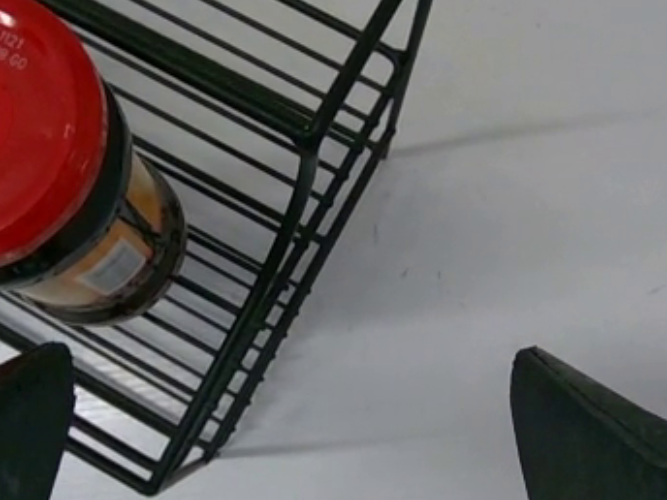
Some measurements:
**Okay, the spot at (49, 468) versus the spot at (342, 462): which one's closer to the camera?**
the spot at (49, 468)

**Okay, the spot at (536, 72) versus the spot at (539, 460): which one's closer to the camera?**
the spot at (539, 460)

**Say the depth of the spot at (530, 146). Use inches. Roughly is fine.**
18 in

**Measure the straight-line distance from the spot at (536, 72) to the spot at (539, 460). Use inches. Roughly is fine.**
15 in

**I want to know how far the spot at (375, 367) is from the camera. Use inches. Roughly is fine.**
17 in

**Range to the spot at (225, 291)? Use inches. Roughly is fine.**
17 in

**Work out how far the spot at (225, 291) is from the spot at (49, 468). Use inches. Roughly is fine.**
12 in

